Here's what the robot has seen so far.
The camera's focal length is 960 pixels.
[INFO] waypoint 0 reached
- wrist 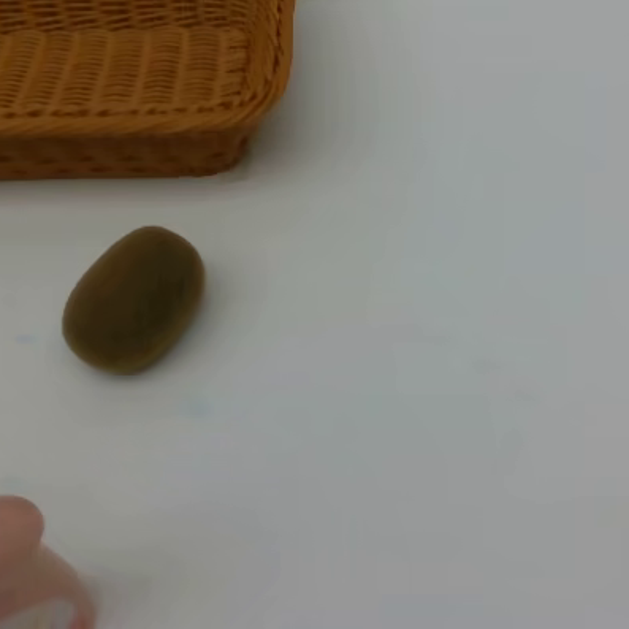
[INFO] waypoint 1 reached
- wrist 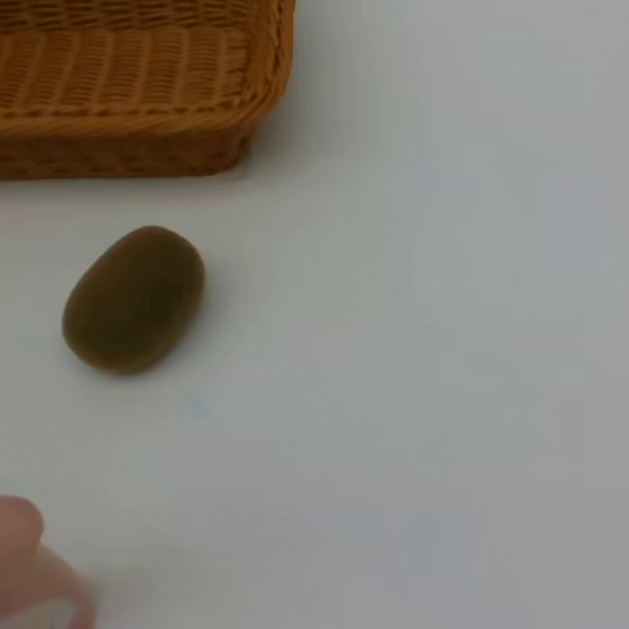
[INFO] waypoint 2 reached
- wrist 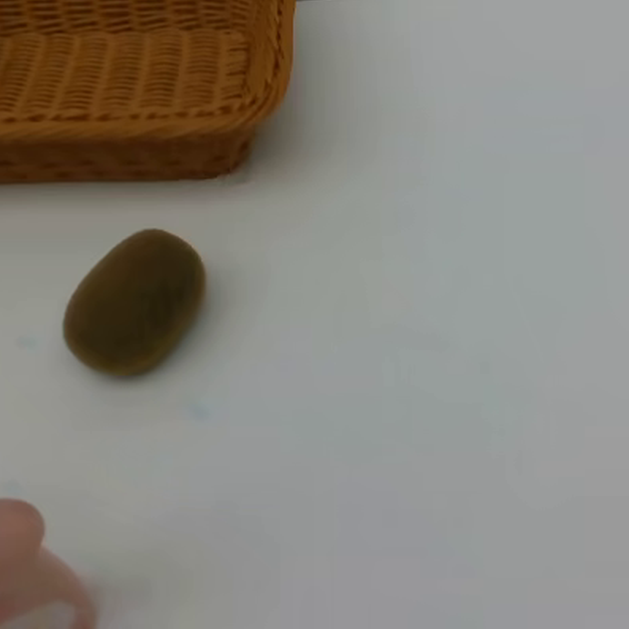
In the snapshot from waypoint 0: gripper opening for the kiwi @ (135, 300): 7.8 cm
